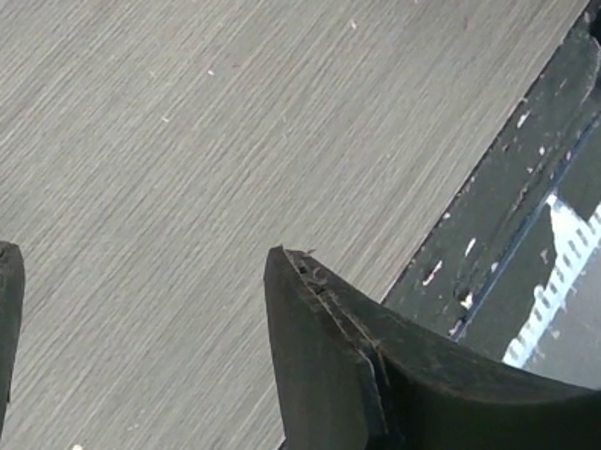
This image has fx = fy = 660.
1. Please estimate how far point x=8, y=411 lies from point x=320, y=175.
[A] 35.6 cm
[B] 63.1 cm
[C] 20.0 cm
C
2. If I'm looking through this camera, how far away is point x=370, y=408?
[A] 0.9 cm
[B] 1.9 cm
[C] 8.4 cm
[D] 4.0 cm
C
3. Please tell me whether point x=8, y=411 or point x=352, y=198 is farther from the camera.
[A] point x=352, y=198
[B] point x=8, y=411
A
4. Between point x=540, y=151 and point x=171, y=87, how far is it?
[A] 27.5 cm
[B] 210.7 cm
[C] 106.9 cm
[D] 54.2 cm
A
5. Does the gap between the lens and point x=171, y=87 exceed 40 cm?
[A] Yes
[B] No
B
6. Find the depth of point x=340, y=154.
[A] 37.7 cm
[B] 77.0 cm
A
